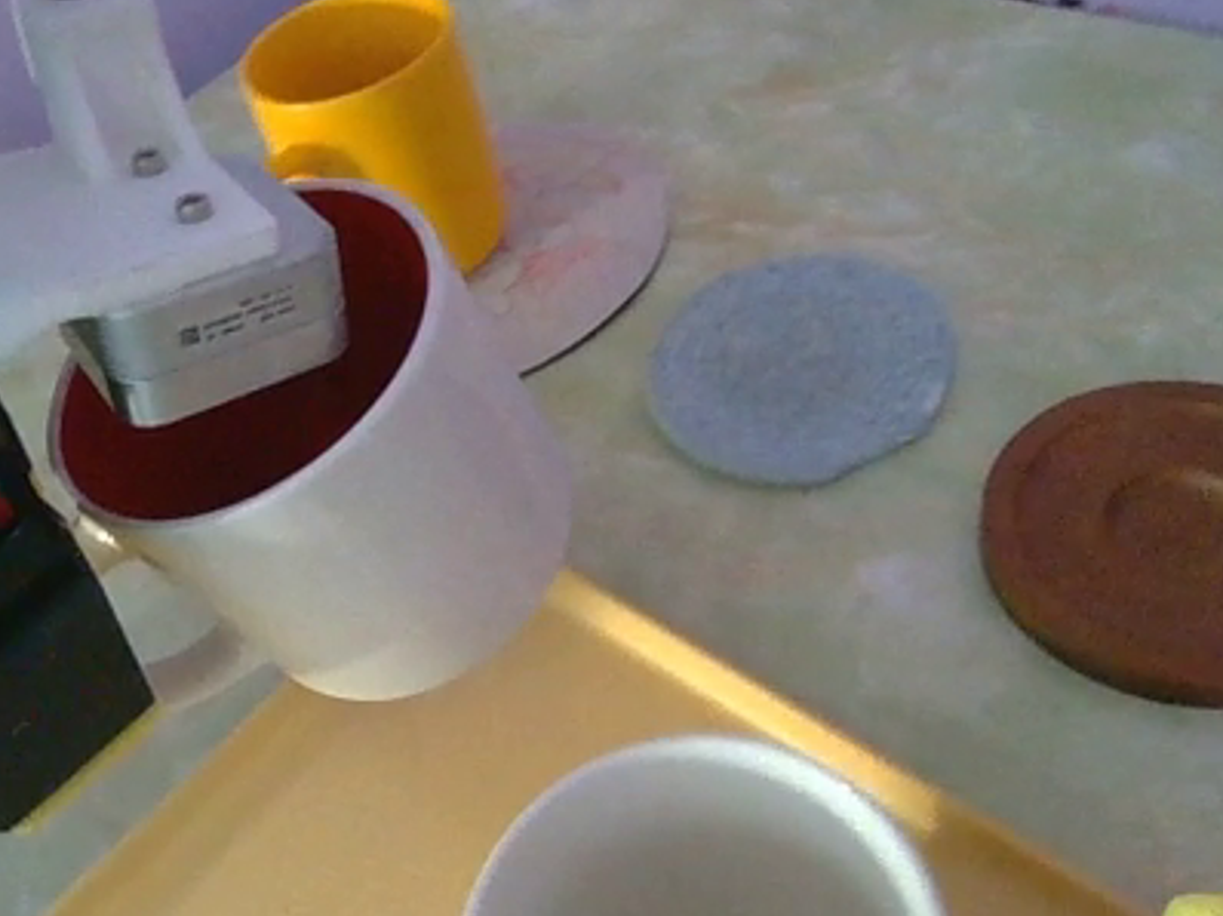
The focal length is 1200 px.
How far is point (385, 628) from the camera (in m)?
0.23
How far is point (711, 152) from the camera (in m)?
0.51
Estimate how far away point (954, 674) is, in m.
0.33
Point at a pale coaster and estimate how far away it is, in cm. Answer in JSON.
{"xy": [582, 250], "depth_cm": 48.4}
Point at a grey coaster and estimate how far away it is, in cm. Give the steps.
Location: (800, 364)
Edges: (649, 370), (954, 370)
Span in the image = 954 − 649 = 305 px
True span ≈ 10.3 cm
Depth = focal length × true span ÷ span in the image = 1200 × 10.3 ÷ 305 = 40.5 cm
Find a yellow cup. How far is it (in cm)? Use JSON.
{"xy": [364, 96], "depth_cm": 40.9}
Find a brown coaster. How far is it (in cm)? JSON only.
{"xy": [1199, 539], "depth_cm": 33.3}
